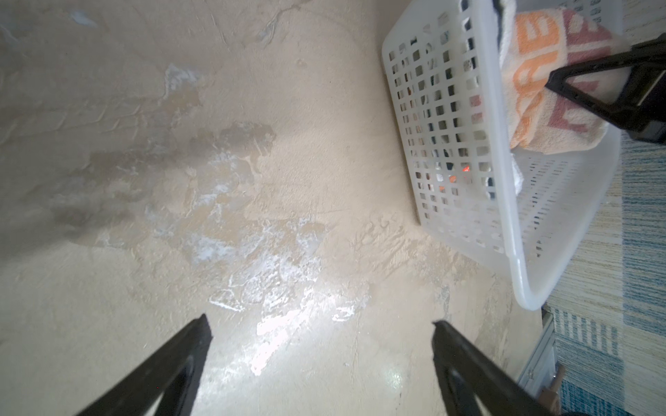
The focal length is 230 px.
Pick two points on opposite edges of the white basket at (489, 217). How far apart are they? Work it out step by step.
Physical span ≈ 25.1 cm
Opposite edges: (385, 39), (580, 240)
Span in pixels = √((580 - 385)² + (240 - 39)²) = 280 px
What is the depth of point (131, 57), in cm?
13.1
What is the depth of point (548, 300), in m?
0.53
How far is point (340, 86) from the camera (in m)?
0.20
